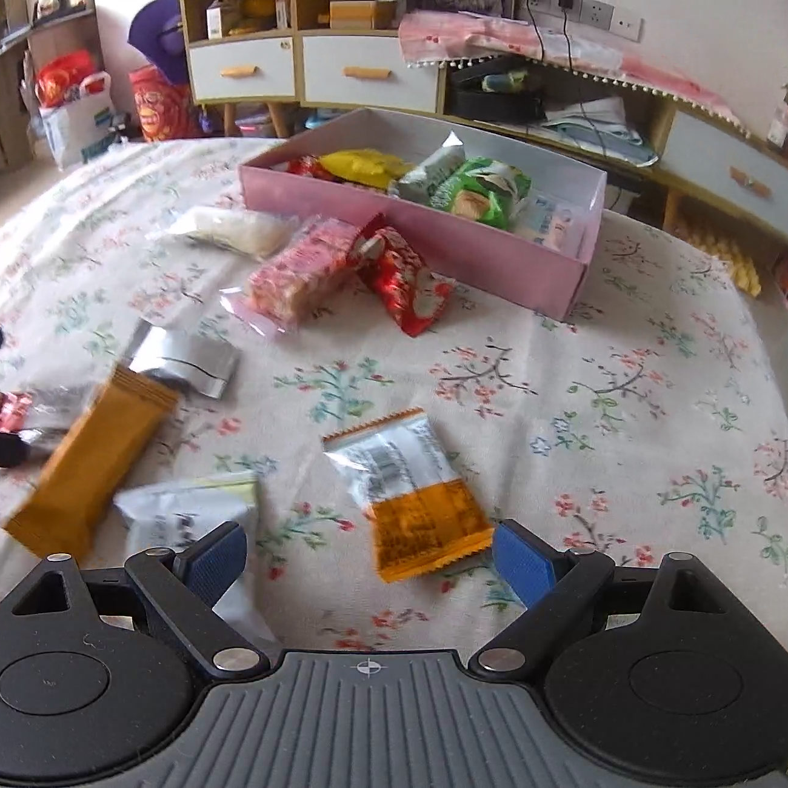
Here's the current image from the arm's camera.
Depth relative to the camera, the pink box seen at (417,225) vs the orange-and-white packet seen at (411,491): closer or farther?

Farther

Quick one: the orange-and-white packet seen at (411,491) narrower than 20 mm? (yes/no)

No

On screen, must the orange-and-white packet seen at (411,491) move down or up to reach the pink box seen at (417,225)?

Up

